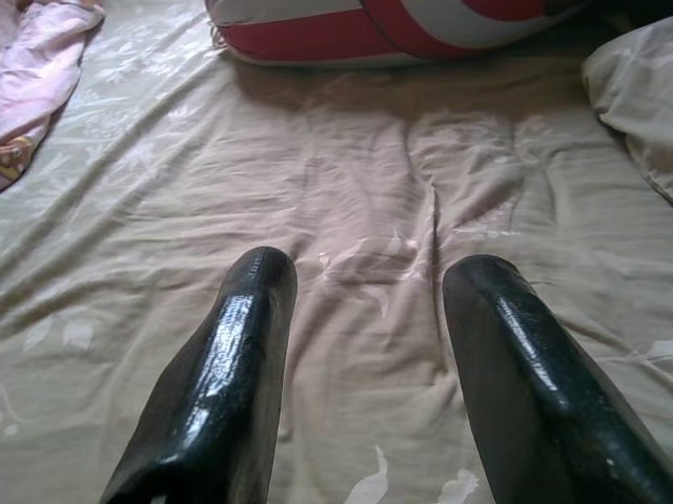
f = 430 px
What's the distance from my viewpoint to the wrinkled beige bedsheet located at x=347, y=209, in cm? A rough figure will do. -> Around 47 cm.
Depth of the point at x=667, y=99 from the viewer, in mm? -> Around 437 mm.
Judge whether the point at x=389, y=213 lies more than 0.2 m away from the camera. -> Yep.
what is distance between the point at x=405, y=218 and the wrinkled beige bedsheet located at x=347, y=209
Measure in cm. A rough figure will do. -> Around 6 cm.
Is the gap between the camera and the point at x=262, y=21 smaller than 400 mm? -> Nope.
